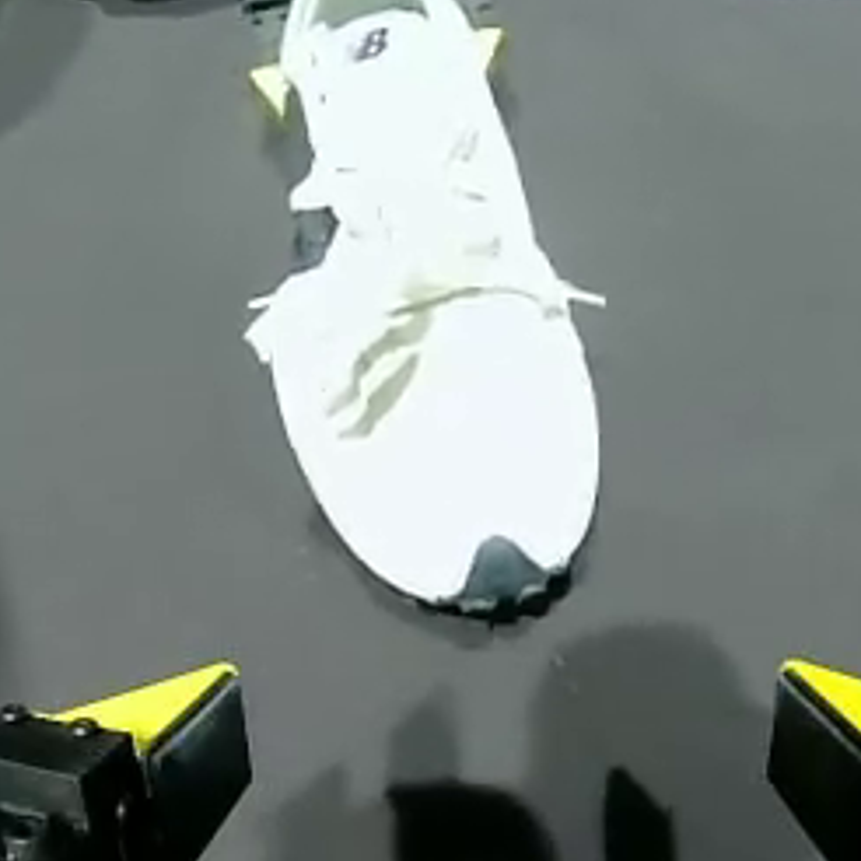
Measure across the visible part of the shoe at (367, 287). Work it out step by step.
True span ≈ 9.8 cm
Edges: (250, 341), (526, 214)
Apparent span = √((526 − 250)² + (341 − 214)²) = 304 px
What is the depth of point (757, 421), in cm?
27.7
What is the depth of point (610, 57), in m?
0.392
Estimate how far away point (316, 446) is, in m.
0.218
